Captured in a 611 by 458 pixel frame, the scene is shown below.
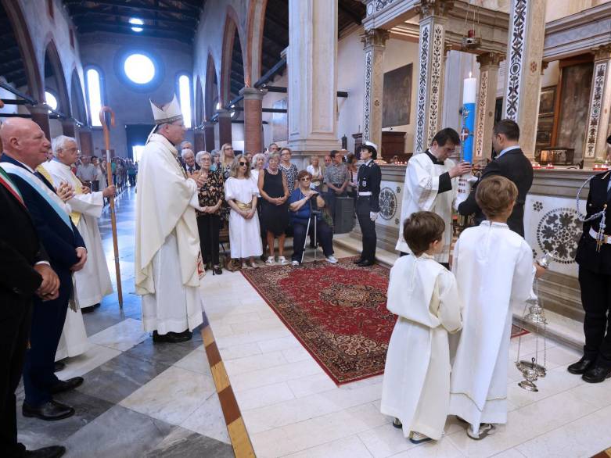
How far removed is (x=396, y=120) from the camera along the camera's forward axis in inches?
539

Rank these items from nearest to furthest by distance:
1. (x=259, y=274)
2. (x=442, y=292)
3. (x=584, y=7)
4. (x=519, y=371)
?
1. (x=442, y=292)
2. (x=519, y=371)
3. (x=259, y=274)
4. (x=584, y=7)

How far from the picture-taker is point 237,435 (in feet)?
6.91

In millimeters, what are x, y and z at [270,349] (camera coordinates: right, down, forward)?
(-270, 937, 3073)

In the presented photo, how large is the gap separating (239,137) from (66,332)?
88.8 ft

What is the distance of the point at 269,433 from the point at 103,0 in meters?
23.7

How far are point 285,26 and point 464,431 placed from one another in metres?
16.6

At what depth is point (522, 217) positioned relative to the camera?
117 inches

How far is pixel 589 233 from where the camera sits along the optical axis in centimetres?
256

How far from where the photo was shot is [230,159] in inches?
240

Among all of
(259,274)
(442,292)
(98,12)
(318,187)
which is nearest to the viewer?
(442,292)

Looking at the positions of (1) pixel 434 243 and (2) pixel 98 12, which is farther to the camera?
(2) pixel 98 12

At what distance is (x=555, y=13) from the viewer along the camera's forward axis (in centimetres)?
885

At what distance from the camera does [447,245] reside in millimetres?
4014

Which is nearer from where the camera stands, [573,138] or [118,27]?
[573,138]

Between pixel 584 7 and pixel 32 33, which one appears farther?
pixel 32 33

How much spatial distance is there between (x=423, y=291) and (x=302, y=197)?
368cm

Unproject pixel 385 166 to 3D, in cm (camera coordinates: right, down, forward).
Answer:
(121, -96, 597)

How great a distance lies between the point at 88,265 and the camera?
368 centimetres

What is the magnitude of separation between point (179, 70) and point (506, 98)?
27103mm

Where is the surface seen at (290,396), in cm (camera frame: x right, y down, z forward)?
(-9, 104, 245)

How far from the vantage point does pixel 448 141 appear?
3.35 meters

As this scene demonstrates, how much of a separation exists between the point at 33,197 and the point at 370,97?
565cm
